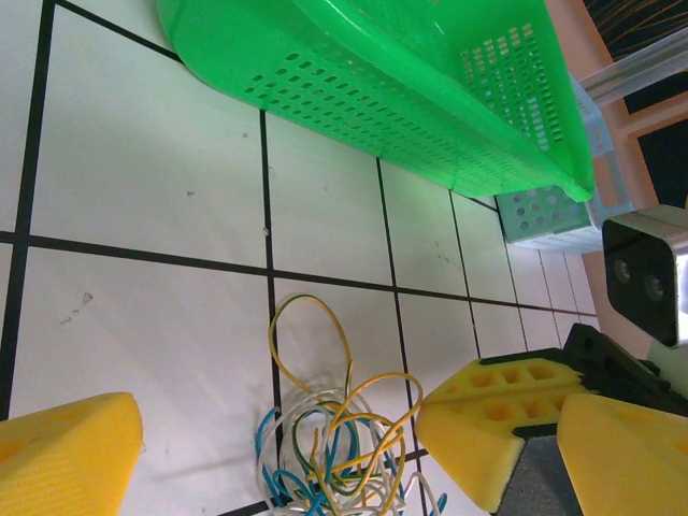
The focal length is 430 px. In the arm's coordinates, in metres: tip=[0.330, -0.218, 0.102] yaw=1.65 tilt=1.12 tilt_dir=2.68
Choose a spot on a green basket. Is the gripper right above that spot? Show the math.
Green basket: at (453, 90)
Where the gripper would land: (158, 427)
Gap right in the picture: about 0.052 m
Gap up in the picture: about 0.126 m
Picture right, in the arm's axes = (cos(yaw), sin(yaw)) = (cos(1.65), sin(1.65)) = (-0.079, 0.997)
Picture up, in the arm's axes = (-sin(yaw), cos(yaw)) = (-0.997, -0.079)
Move = gap right * picture right + gap up * picture up = 0.052 * (-0.079, 0.997) + 0.126 * (-0.997, -0.079) = (-0.130, 0.042) m
New position = tip + move = (0.330, -0.218) + (-0.130, 0.042) = (0.200, -0.176) m
Length of the move = sqrt((-0.130)^2 + 0.042^2) = 0.137 m
Lined up (within 0.02 m)? 0.137 >= 0.02, so no
